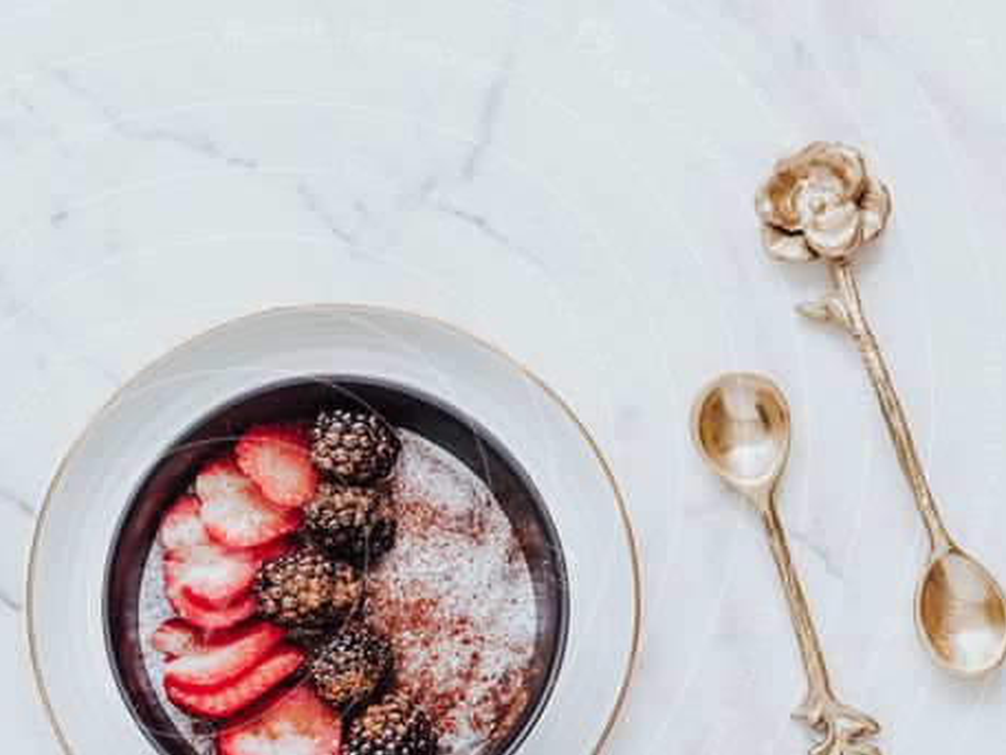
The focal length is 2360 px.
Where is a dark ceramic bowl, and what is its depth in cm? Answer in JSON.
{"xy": [311, 403], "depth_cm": 64.7}
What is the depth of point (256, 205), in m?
0.680
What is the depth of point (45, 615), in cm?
66.2
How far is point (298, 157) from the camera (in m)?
0.680
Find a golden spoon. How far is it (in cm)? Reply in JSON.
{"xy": [842, 731], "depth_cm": 68.0}
